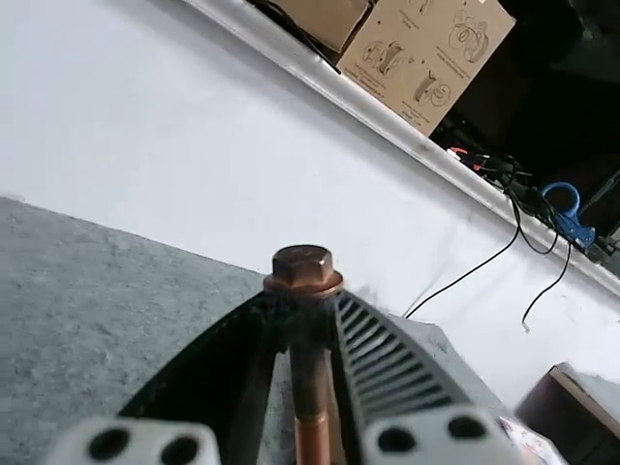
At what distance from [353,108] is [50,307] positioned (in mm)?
369

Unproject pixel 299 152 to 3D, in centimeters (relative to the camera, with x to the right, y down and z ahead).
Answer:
(-1.3, -9.6, 52.6)

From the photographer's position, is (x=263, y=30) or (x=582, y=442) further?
(x=582, y=442)

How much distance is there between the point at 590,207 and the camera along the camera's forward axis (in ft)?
2.890

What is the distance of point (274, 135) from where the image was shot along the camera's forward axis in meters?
0.499

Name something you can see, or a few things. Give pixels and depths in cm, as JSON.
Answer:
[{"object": "copper bolt", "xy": [302, 276], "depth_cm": 11.2}]

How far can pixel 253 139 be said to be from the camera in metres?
0.490

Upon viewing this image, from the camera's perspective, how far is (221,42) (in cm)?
43.0

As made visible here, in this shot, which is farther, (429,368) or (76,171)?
(76,171)

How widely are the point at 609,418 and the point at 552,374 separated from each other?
16.1cm

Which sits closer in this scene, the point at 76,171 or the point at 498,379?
the point at 76,171

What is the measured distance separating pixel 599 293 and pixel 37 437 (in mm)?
1147

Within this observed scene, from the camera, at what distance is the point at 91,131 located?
0.412 meters

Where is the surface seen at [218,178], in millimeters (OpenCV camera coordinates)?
(-104, -61, 495)

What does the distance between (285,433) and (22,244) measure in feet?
0.879

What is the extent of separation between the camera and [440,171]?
617 mm

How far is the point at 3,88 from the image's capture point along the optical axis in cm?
36.5

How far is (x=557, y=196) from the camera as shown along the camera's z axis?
822mm
